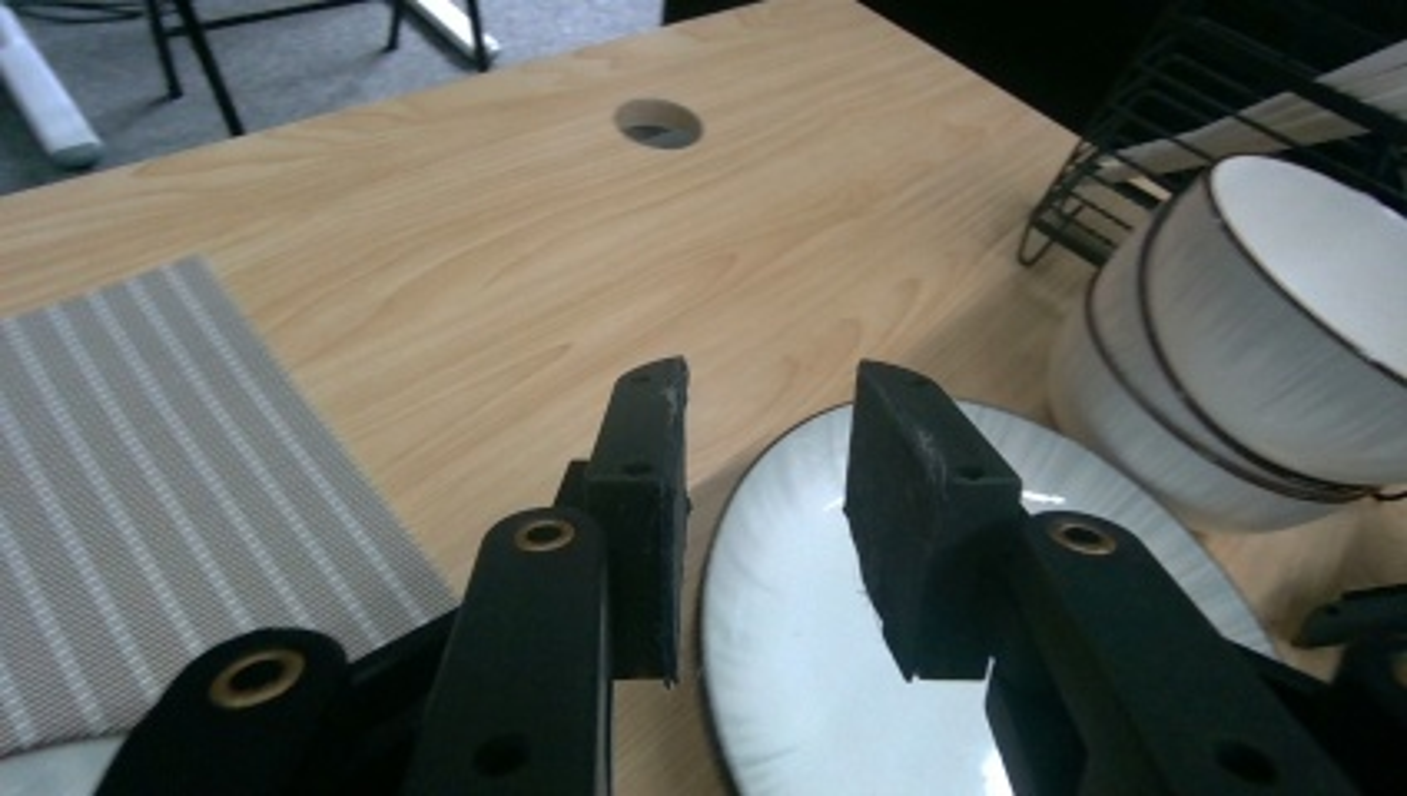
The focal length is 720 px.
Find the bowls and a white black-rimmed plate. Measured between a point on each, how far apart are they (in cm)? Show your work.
Bowls: at (1262, 333), depth ≈ 19.6 cm
White black-rimmed plate: at (798, 661), depth ≈ 21.3 cm
Gap across the image ≈ 15.8 cm
Depth gap = 21.3 − 19.6 = 1.7 cm
Distance = √(gap across the image² + depth gap²) = √(15.8² + 1.7²) = 15.9 cm
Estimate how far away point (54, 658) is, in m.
0.195
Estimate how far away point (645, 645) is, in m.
0.082
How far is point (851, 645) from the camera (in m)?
0.221
